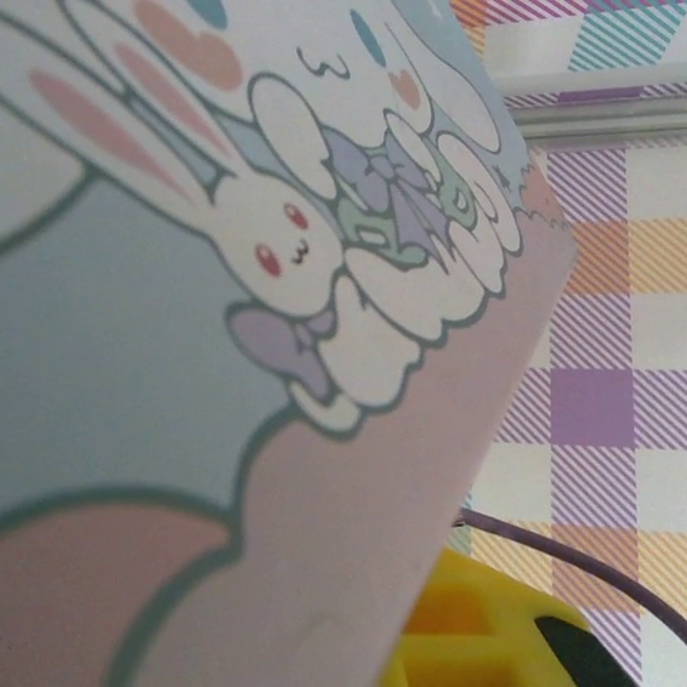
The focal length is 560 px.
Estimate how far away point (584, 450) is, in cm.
64.0
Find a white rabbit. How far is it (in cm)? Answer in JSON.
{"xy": [275, 242], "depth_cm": 6.2}
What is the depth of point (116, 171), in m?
0.053
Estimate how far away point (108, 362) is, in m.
0.047
